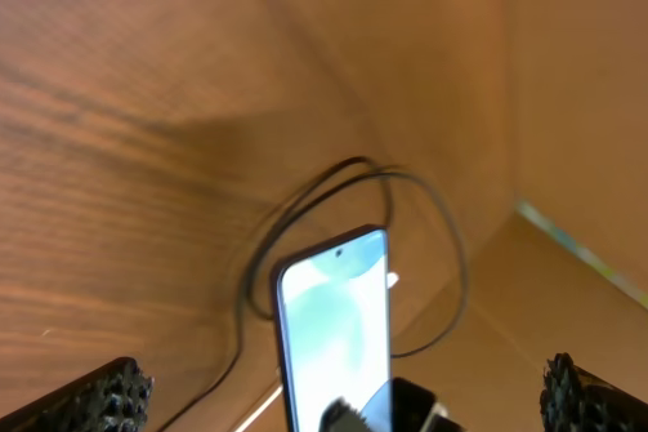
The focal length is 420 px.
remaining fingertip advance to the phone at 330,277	99 millimeters.
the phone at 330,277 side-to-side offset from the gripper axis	Left 9 millimeters.
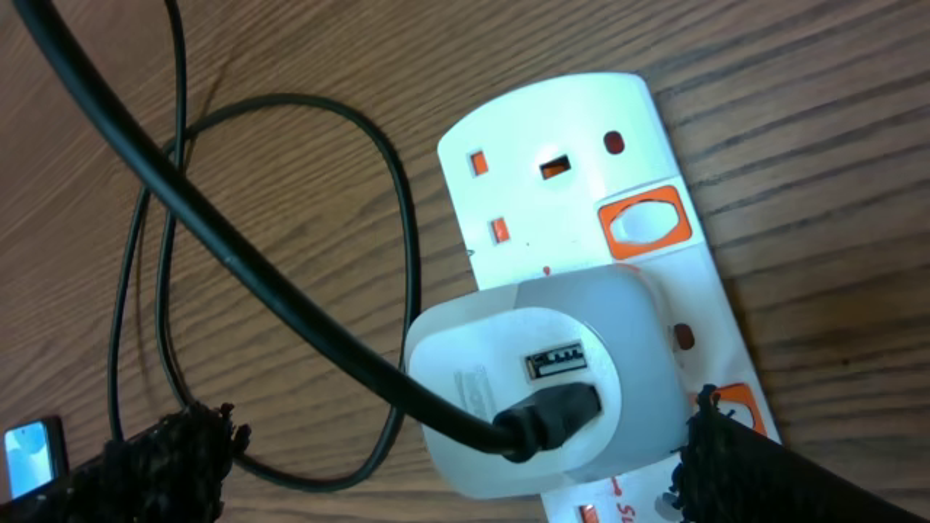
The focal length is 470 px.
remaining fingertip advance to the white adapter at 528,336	17 millimeters.
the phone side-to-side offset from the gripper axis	Left 304 millimeters.
